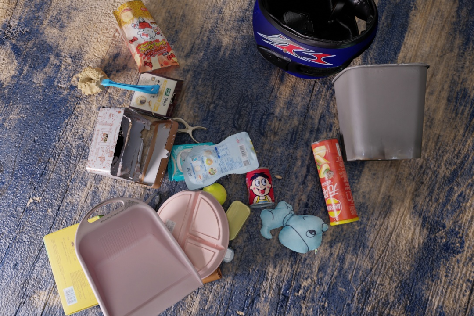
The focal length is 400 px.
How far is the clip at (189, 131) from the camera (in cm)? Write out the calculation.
Edge pixels: (171, 119), (199, 142)
Actual size ≈ 9.9 cm
Size in the image = √((199 − 171)² + (142 − 119)²) = 36 px
Distance from the camera = focal length × actual size / size in the image = 400 × 9.9 / 36 = 110.0 cm
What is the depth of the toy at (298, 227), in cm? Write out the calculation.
Edge pixels: (260, 213), (321, 241)
Actual size ≈ 17.1 cm
Size in the image = √((321 − 260)² + (241 − 213)²) = 67 px
Distance from the camera = focal length × actual size / size in the image = 400 × 17.1 / 67 = 102.1 cm
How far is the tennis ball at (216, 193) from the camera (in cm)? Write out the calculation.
Edge pixels: (203, 187), (223, 203)
Actual size ≈ 6.6 cm
Size in the image = √((223 − 203)² + (203 − 187)²) = 26 px
Distance from the camera = focal length × actual size / size in the image = 400 × 6.6 / 26 = 101.5 cm
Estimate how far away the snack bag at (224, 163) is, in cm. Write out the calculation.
Edge pixels: (182, 172), (253, 148)
Actual size ≈ 19.0 cm
Size in the image = √((253 − 182)² + (172 − 148)²) = 75 px
Distance from the camera = focal length × actual size / size in the image = 400 × 19.0 / 75 = 101.3 cm
